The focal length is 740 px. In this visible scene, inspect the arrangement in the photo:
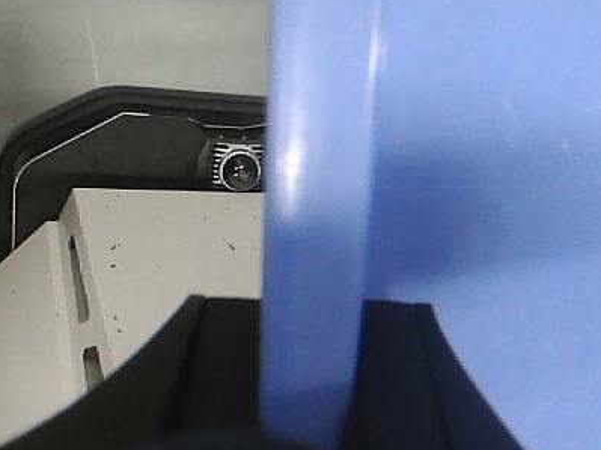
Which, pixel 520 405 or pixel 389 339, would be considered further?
pixel 520 405

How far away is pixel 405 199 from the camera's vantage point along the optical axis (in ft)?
0.454

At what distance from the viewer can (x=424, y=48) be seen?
0.126 m

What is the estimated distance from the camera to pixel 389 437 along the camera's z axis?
8.4 centimetres

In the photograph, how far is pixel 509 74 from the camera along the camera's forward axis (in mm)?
125

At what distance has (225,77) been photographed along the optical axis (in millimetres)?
1041

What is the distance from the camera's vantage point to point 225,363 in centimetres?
9.9

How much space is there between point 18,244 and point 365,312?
2.640ft

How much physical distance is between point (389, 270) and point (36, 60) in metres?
0.881

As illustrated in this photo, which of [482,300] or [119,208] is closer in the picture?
[482,300]

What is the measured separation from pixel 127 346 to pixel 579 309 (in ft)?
1.875

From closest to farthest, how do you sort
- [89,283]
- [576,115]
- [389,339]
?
[389,339] → [576,115] → [89,283]

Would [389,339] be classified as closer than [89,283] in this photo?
Yes

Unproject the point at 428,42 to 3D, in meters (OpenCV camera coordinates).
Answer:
(0.022, -0.031, 0.125)

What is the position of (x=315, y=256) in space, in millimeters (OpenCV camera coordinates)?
(2, 4, 95)

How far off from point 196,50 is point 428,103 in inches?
35.67

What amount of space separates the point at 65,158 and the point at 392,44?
74.9 centimetres

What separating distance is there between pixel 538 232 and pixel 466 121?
2.7 centimetres

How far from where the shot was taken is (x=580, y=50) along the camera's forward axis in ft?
0.414

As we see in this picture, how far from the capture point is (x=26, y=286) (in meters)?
0.851

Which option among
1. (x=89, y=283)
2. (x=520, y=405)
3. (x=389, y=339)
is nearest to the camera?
(x=389, y=339)

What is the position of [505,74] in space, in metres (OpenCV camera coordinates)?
(0.034, -0.025, 0.125)

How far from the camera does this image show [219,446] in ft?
0.280
